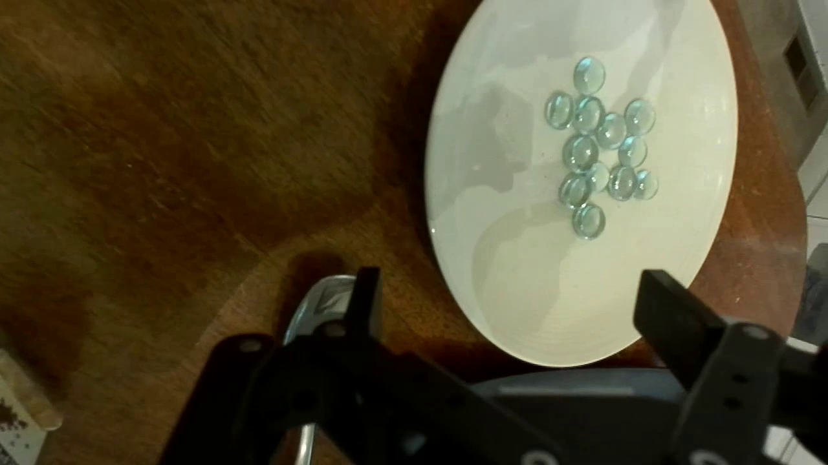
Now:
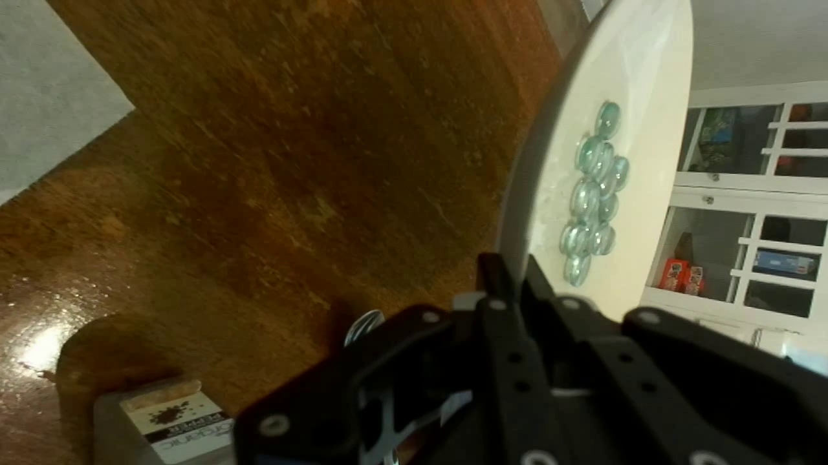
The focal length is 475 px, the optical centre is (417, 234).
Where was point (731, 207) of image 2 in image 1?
out of view
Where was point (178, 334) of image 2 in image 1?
[1, 247]
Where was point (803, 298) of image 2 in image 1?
out of view
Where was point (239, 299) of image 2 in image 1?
[109, 218]
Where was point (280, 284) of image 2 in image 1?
[184, 210]
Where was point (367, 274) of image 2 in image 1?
[339, 226]
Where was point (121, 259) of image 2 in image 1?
out of view
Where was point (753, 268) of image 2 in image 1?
out of view
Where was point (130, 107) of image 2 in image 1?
out of view
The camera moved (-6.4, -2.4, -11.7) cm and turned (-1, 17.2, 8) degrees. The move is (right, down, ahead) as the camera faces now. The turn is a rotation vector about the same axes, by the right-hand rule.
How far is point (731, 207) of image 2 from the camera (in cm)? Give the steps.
In image 1: out of view, so can't triangulate
Depth ≈ 187.2 cm
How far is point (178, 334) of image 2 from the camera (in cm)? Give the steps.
In image 1: (1, 247)
Lens distortion: small
Without the rotation = (1, 247) rotated by (1, -17.2, -8) degrees = (-344, 338)
Shift in x = -344 − 178 = -522 px
Pixels from centre = -344 − 417 = -761 px
Depth = (focal length × move right − pixels from centre × move ahead) / shift = (475 × (-6.4) − (-761) × (-11.7)) / (-522) = (-3040 − 8903.7) / (-522) = -11943.7 / (-522) = 22.9 cm
